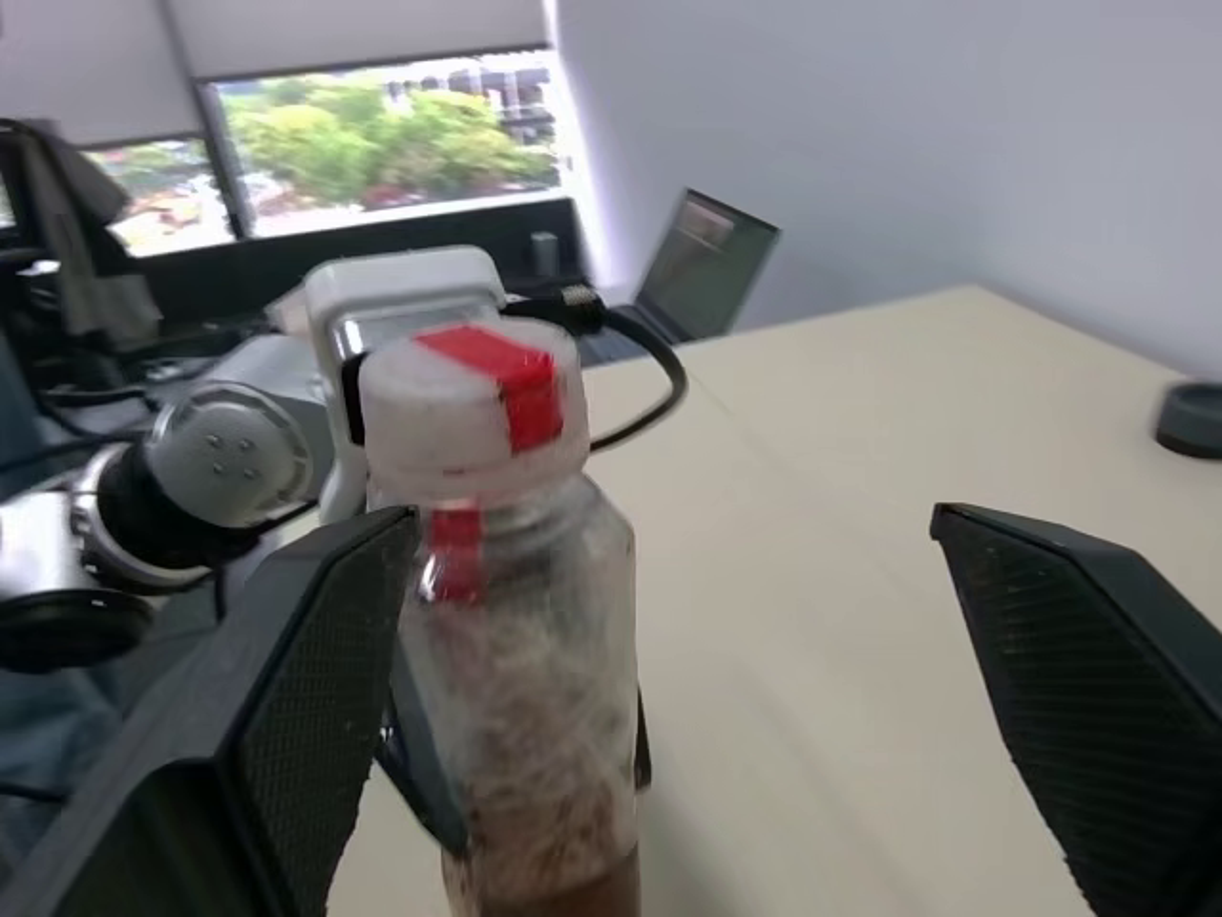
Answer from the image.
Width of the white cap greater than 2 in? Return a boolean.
false
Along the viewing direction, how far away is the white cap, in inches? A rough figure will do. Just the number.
4
